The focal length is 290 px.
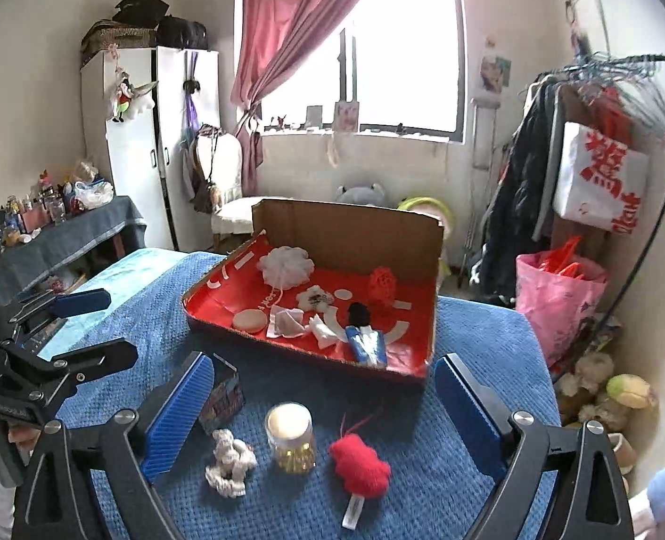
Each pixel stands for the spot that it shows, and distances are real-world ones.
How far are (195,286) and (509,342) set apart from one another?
51.2 cm

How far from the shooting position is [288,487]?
225 mm

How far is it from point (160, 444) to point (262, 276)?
48.9cm

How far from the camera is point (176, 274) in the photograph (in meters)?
0.564

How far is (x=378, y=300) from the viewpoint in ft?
1.479

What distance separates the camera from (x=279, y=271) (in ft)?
1.643

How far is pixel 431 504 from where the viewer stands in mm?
201

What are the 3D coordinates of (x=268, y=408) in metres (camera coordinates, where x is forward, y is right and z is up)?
(0.310, -0.075, -0.164)

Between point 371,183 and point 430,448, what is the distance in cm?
185.6

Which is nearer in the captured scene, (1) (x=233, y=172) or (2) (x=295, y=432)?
(2) (x=295, y=432)

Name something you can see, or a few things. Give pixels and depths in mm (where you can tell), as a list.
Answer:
- white mesh pouf (287,265)
- blue blanket (466,333): 423 mm
- cardboard tray (348,229): 537 mm

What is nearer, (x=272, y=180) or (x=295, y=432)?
(x=295, y=432)

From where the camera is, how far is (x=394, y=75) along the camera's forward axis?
1641 millimetres

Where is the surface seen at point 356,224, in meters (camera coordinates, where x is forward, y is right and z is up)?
(0.528, 0.043, 0.084)

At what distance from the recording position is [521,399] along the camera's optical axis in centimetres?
30.0

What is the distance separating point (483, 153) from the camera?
60.31 inches

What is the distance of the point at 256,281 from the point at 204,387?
1.436 ft

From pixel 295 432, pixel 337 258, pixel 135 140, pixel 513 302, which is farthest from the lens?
pixel 135 140
